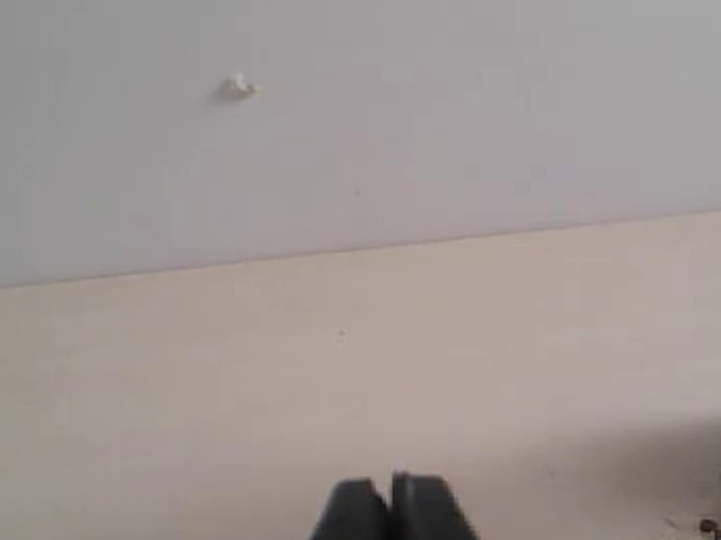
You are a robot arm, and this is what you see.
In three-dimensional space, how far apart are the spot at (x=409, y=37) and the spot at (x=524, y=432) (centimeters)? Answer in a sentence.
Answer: A string stretched from the spot at (x=409, y=37) to the spot at (x=524, y=432) would measure 28.7 centimeters.
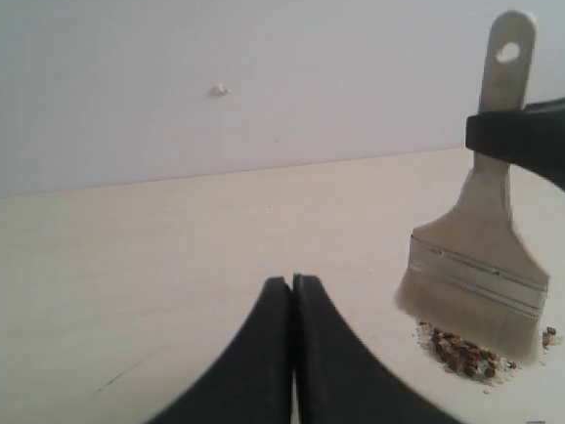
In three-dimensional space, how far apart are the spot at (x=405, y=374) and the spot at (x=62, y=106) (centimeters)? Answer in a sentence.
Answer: A string stretched from the spot at (x=405, y=374) to the spot at (x=62, y=106) would measure 49.3 centimeters.
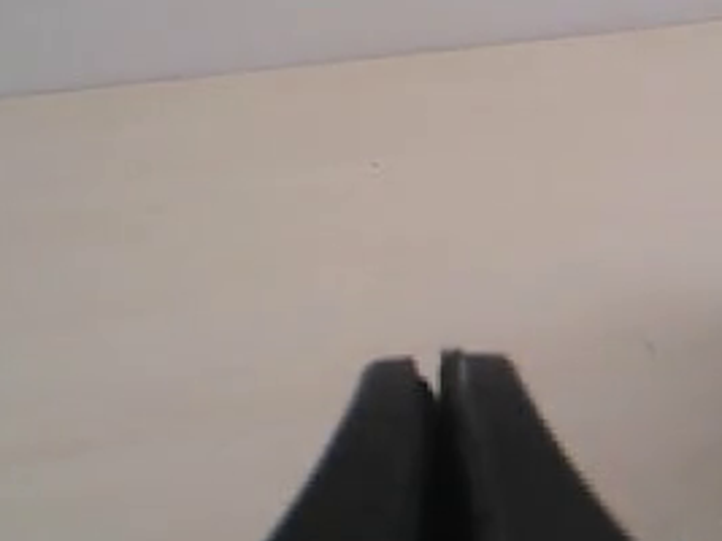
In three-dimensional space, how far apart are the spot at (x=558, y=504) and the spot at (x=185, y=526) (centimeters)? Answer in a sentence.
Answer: A string stretched from the spot at (x=558, y=504) to the spot at (x=185, y=526) would measure 34.1 centimeters.
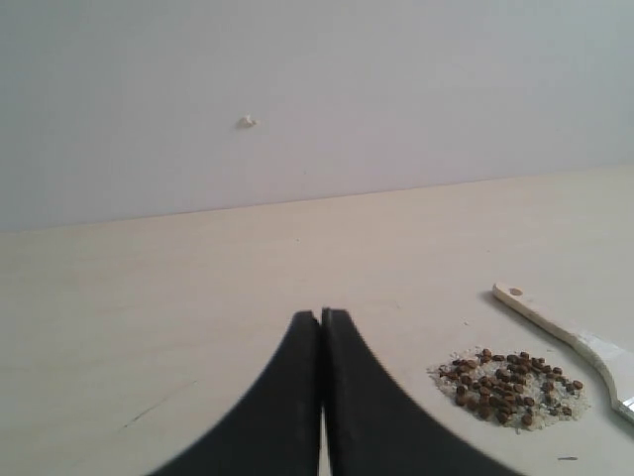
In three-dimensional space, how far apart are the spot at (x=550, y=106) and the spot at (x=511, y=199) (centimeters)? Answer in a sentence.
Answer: A string stretched from the spot at (x=550, y=106) to the spot at (x=511, y=199) would measure 17.8 centimeters.
